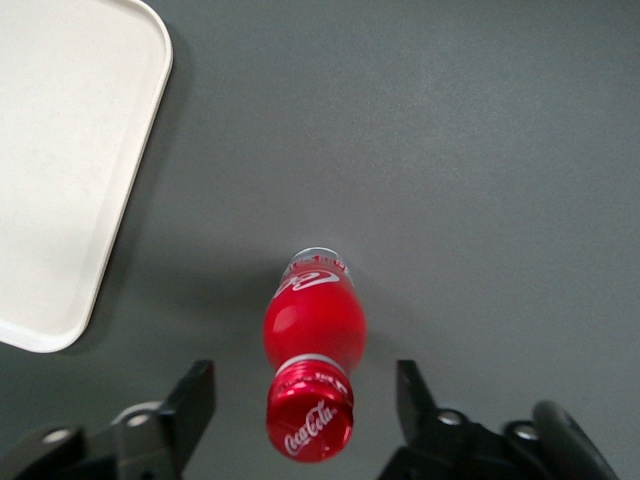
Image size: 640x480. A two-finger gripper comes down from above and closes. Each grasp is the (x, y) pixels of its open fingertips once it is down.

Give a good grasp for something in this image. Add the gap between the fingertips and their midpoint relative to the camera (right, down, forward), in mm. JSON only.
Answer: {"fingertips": [[239, 375], [376, 373]], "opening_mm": 47, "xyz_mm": [-6, 46, 132]}

